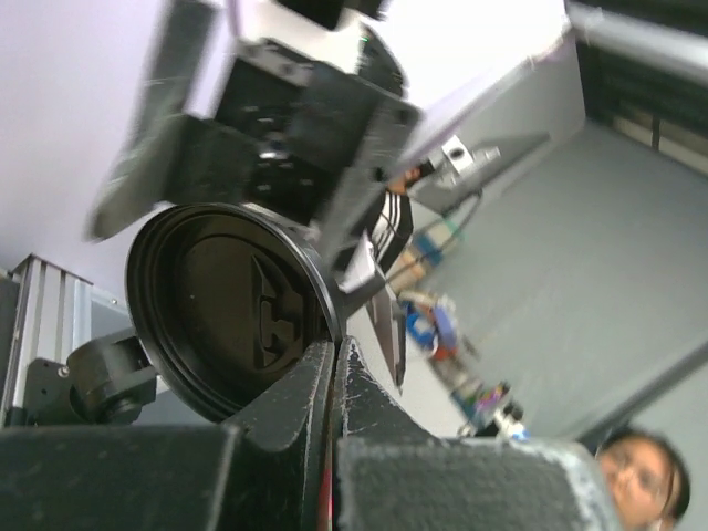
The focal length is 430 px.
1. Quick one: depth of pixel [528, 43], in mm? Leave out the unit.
789
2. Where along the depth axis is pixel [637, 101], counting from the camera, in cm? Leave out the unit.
301.0
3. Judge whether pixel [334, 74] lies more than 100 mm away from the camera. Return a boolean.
True
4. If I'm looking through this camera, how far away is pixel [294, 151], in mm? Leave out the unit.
233
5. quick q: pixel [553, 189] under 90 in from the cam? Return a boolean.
False
